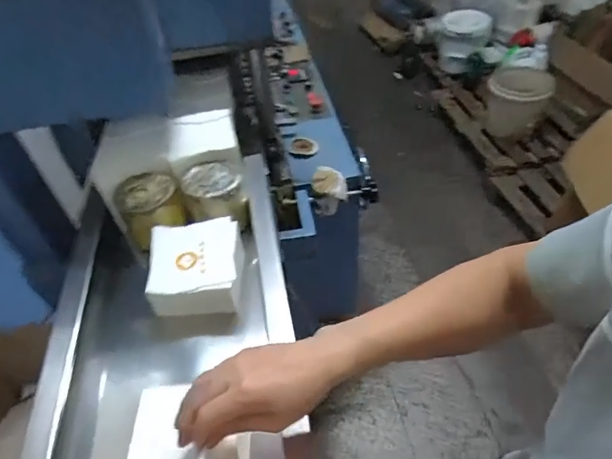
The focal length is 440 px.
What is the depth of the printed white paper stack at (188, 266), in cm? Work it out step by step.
Endpoints: (194, 223), (194, 315)
True span ≈ 13.3 cm
Span in the image = 315 − 223 = 92 px
Distance = focal length × true span / span in the image = 440 × 13.3 / 92 = 63.6 cm
